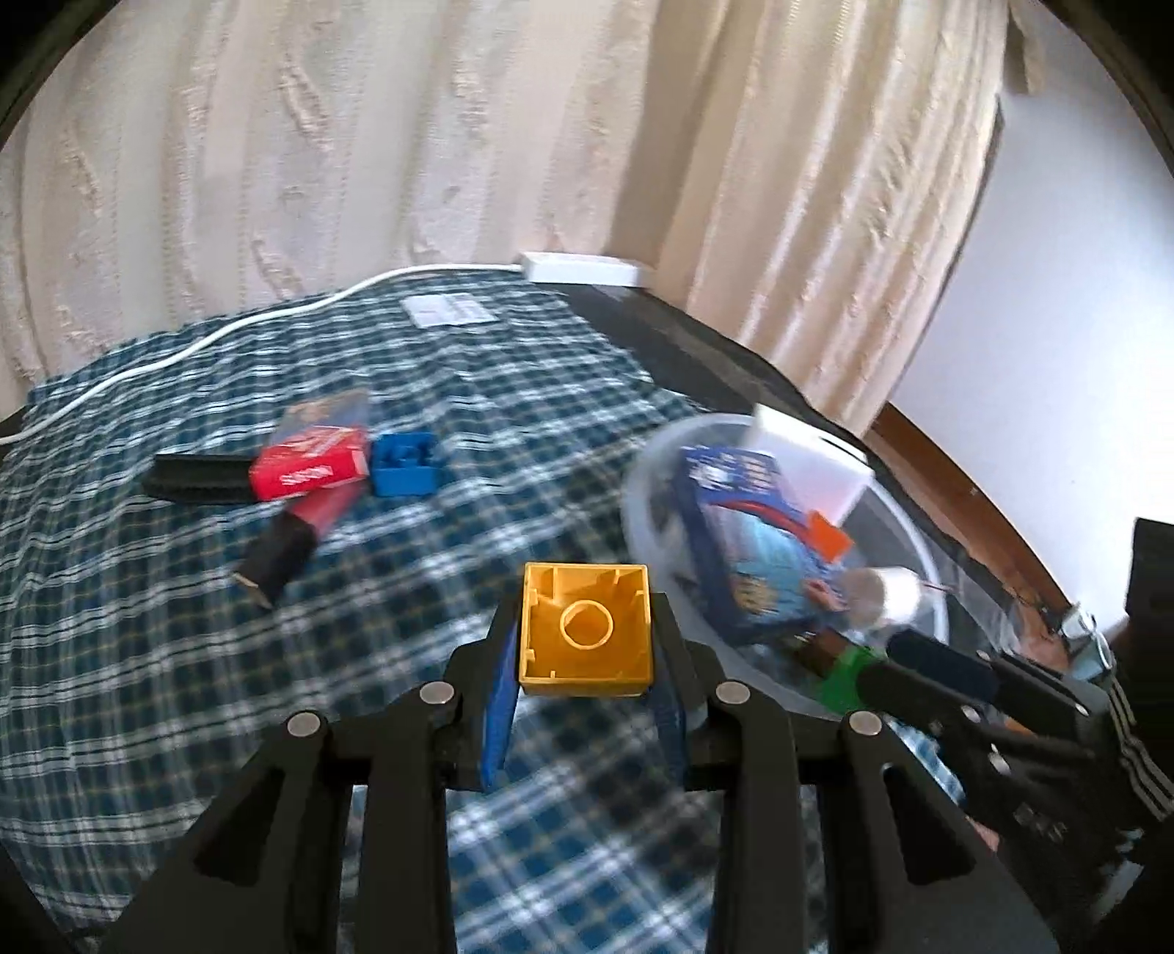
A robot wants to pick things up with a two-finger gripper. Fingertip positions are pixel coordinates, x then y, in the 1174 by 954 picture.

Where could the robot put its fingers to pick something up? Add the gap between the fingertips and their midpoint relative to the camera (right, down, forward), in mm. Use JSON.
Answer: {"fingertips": [[245, 495], [396, 486]], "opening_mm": 89, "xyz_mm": [-137, 1, 209]}

